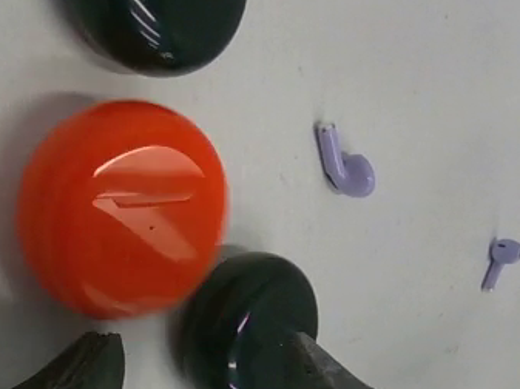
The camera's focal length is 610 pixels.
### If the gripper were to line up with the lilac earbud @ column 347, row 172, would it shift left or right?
right

